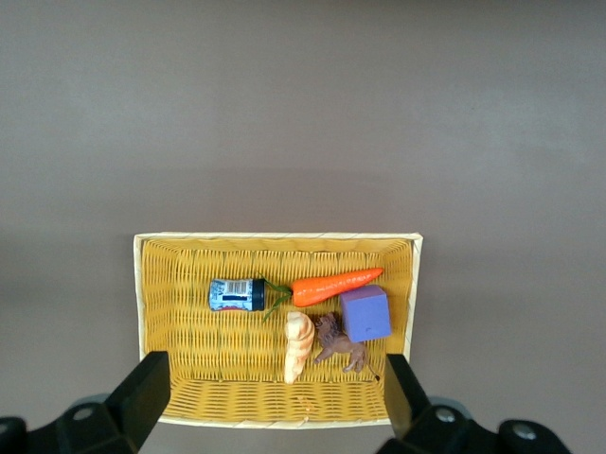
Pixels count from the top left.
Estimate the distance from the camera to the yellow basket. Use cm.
58.1
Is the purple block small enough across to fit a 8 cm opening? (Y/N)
Y
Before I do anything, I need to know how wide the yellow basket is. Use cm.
38.1
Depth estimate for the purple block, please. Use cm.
51.1
